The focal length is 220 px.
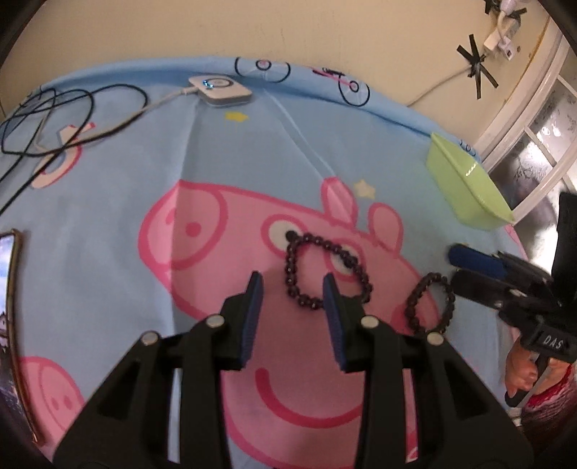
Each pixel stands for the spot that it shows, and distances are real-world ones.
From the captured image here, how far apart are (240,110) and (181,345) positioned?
9.43 inches

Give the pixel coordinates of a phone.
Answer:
[11, 307]

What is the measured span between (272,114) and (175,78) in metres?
0.157

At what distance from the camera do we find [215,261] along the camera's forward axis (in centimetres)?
12.5

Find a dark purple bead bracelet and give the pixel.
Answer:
(291, 269)

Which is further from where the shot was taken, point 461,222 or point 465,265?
point 461,222

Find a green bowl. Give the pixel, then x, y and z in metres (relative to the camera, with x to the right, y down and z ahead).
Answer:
(465,191), at (0.224, -0.047, 0.218)

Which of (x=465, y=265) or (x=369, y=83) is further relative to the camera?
(x=369, y=83)

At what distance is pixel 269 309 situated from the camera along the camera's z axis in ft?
0.389

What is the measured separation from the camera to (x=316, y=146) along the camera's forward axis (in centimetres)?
22.1

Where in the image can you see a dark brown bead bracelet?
[411,299]

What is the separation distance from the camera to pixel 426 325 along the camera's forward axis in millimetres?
140

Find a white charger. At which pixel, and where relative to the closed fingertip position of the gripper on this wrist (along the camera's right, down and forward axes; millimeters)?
(220, 90), offset (-86, -202, 93)

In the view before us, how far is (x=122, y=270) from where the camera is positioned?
101mm

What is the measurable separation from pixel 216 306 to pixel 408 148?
0.357m

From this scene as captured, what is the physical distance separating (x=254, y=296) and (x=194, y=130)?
16.8 centimetres

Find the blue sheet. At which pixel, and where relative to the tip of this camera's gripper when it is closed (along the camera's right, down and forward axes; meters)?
[252, 152], offset (-0.034, -0.102, 0.057)

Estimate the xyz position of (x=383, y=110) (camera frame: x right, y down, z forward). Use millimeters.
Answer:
(169, -216, 340)

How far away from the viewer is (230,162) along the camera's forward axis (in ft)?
0.568

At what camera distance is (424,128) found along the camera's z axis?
15.17 inches

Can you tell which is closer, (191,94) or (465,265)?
(465,265)

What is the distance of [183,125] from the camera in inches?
7.23

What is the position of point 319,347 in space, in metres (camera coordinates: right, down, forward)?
(0.016, 0.068, 0.113)
